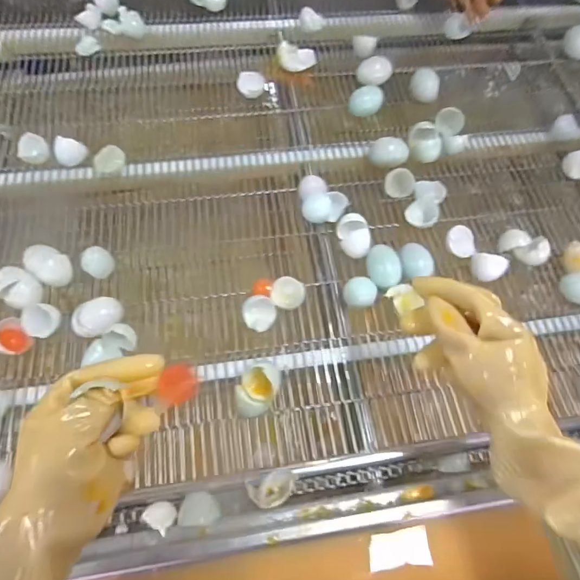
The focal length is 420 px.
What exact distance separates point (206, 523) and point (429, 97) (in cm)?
73.4

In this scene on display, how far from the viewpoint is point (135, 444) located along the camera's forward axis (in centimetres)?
32.6

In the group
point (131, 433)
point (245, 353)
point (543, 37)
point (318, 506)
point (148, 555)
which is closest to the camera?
point (131, 433)

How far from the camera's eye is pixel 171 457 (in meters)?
0.497

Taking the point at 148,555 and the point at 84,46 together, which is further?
the point at 84,46

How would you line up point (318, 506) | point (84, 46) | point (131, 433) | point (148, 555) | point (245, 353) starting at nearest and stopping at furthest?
point (131, 433), point (148, 555), point (318, 506), point (245, 353), point (84, 46)

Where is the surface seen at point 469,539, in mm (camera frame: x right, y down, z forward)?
(166, 231, 391)

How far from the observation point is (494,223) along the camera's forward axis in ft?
2.881

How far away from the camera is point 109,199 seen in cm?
65.0

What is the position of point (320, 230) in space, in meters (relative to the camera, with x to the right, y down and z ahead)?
(0.046, -0.091, 0.646)

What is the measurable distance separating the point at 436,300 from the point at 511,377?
0.089 metres

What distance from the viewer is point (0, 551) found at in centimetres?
26.3

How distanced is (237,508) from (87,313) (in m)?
0.291

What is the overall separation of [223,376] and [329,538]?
22.3cm

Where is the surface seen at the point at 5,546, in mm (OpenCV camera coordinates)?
(-180, 163, 266)

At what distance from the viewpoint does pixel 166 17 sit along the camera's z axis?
30.84 inches

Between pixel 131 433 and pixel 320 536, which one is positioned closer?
pixel 131 433

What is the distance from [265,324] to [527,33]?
851mm

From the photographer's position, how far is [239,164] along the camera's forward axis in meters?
0.674

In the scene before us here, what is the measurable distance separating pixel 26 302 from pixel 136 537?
1.011ft

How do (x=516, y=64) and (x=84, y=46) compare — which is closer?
(x=84, y=46)

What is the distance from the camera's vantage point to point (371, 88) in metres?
0.731

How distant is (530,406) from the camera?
1.105 feet
